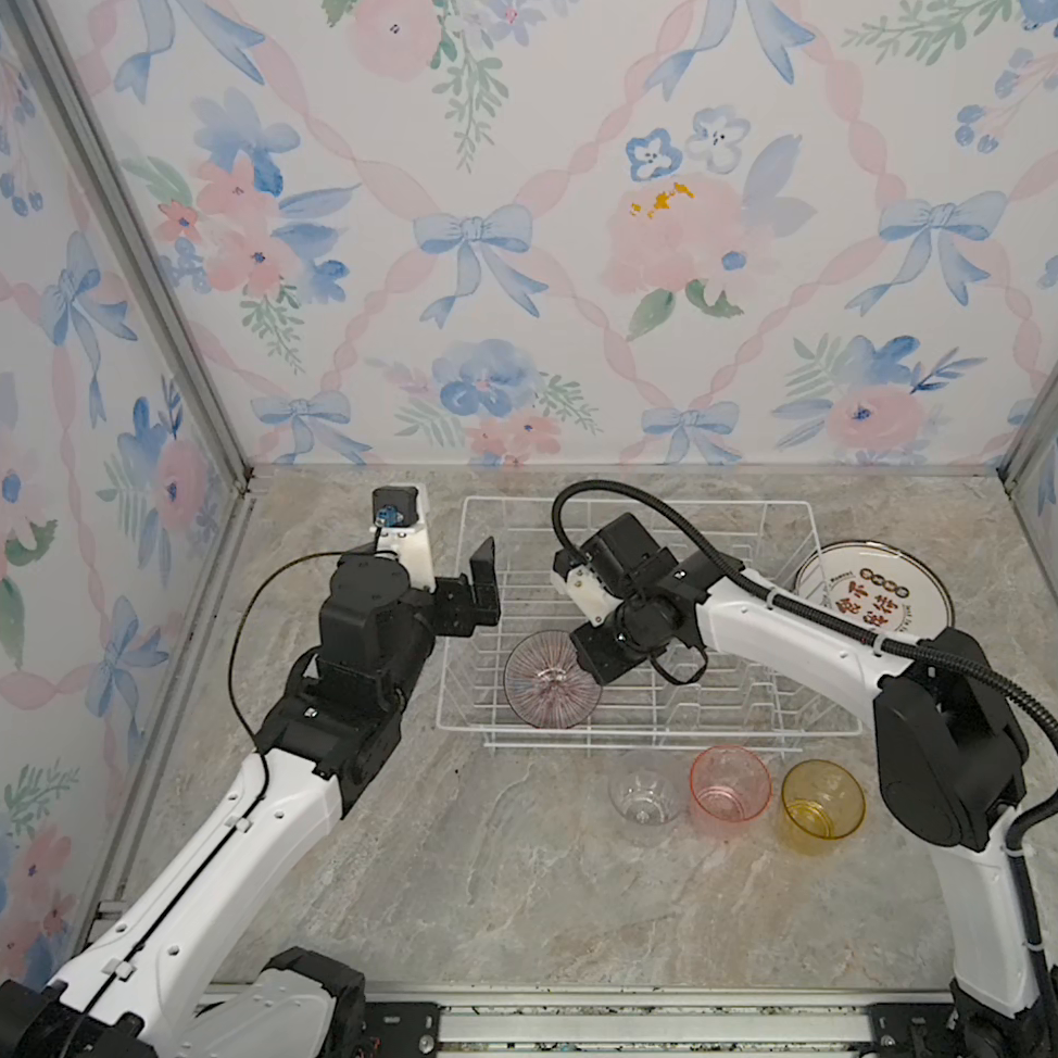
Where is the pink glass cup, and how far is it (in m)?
(728, 794), 0.906 m
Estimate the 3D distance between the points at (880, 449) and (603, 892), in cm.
78.9
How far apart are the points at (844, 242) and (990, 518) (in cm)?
46.6
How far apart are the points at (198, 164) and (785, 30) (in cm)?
64.6
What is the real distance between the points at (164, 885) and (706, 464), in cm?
96.7
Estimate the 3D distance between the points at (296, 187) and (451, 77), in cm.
22.4
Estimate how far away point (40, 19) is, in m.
0.776
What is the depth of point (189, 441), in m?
1.144
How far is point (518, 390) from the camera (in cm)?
115.7
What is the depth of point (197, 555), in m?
1.159
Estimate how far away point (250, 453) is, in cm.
124.1
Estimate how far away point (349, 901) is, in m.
0.841
